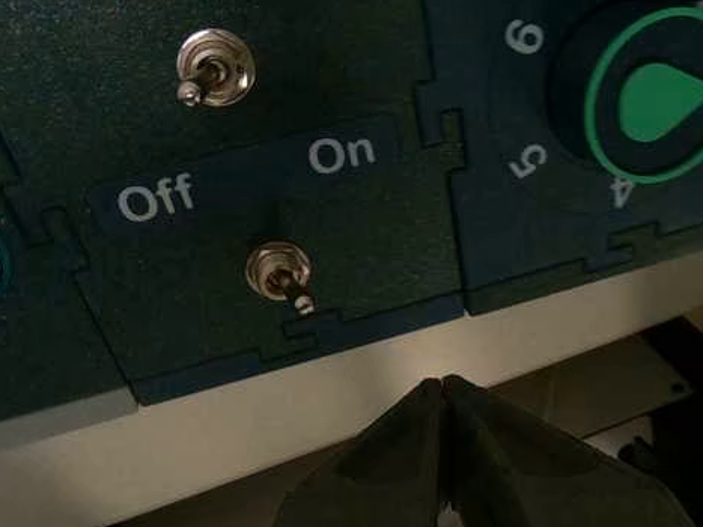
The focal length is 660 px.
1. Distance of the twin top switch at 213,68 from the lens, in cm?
14.7 centimeters
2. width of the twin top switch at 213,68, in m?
0.018 meters
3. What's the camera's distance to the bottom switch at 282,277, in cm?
17.1 centimeters
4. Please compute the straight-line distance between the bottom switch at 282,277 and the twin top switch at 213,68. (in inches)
2.1 inches
